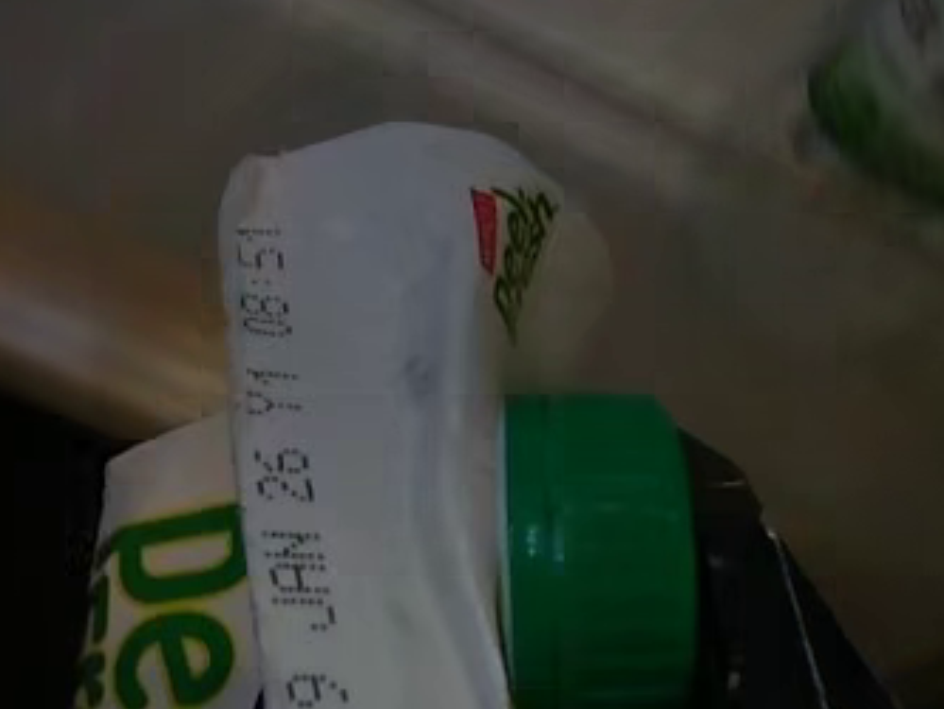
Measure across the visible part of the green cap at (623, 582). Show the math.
Real size: about 1.2 cm
Opposite edges: (506, 582), (695, 582)
Apparent size = 695 - 506 = 189 px
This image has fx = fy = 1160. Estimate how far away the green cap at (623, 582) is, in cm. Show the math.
Distance = focal length * real size / apparent size = 1160 * 1.2 / 189 = 7.4 cm
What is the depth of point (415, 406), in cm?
7.6
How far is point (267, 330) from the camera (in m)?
0.079
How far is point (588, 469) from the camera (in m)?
0.076
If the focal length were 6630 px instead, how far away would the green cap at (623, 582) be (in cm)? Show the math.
Distance = focal length * real size / apparent size = 6630 * 1.2 / 189 = 42.1 cm
